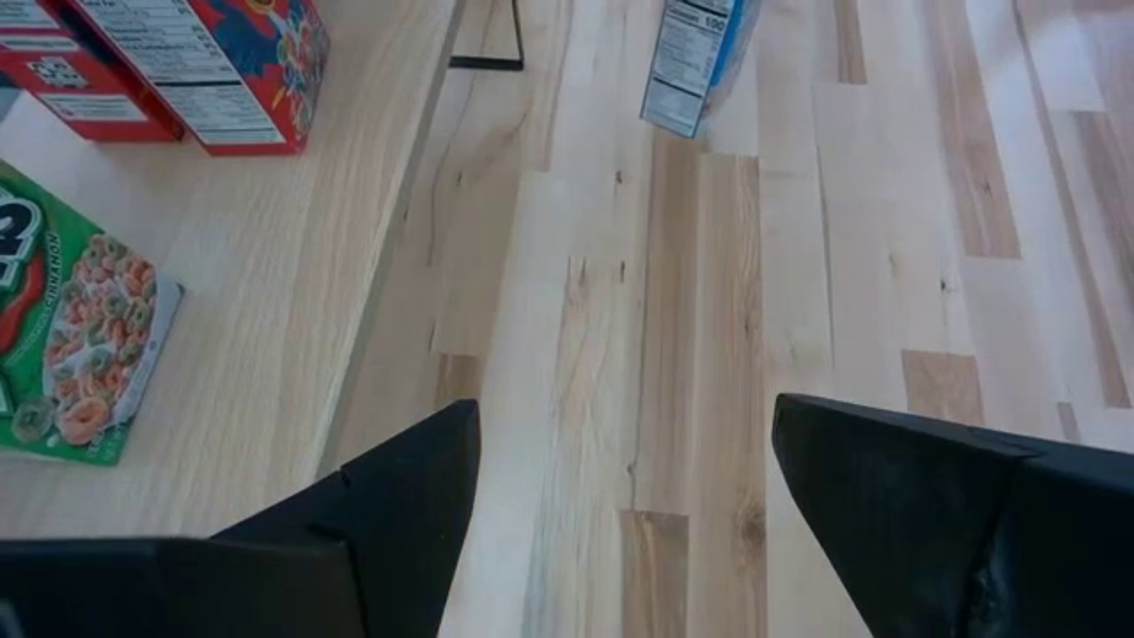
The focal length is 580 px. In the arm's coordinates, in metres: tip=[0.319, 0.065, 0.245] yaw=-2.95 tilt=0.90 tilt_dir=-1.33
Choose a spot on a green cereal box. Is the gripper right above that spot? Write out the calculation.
Green cereal box: pixel (89, 300)
Spot straight below the gripper: (621, 588)
Error right in the picture: about -0.168 m
Error up in the picture: about 0.060 m
Picture right, in the arm's axes = (cos(yaw), sin(yaw)) = (cos(-2.95), sin(-2.95)) = (-0.982, -0.190)
Picture up, in the arm's axes = (-sin(yaw), cos(yaw)) = (0.190, -0.982)
Move = error right * picture right + error up * picture up = -0.168 * (-0.982, -0.190) + 0.060 * (0.190, -0.982) = (0.176, -0.027) m
Target = tip + move = (0.319, 0.065) + (0.176, -0.027) = (0.495, 0.038) m
Distance to move = sqrt(0.176^2 + (-0.027)^2) = 0.178 m
Lined up (within 0.02 m)? 0.178 >= 0.02, so no
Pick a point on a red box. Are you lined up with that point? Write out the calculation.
Red box: pixel (225, 55)
Spot straight below the gripper: (621, 588)
Error right in the picture: about -0.135 m
Error up in the picture: about 0.145 m
Picture right, in the arm's axes = (cos(yaw), sin(yaw)) = (cos(-2.95), sin(-2.95)) = (-0.982, -0.190)
Picture up, in the arm's axes = (-sin(yaw), cos(yaw)) = (0.190, -0.982)
Move = error right * picture right + error up * picture up = -0.135 * (-0.982, -0.190) + 0.145 * (0.190, -0.982) = (0.160, -0.117) m
Target = tip + move = (0.319, 0.065) + (0.160, -0.117) = (0.479, -0.052) m
Distance to move = sqrt(0.160^2 + (-0.117)^2) = 0.198 m
Lined up (within 0.02 m)? 0.198 >= 0.02, so no
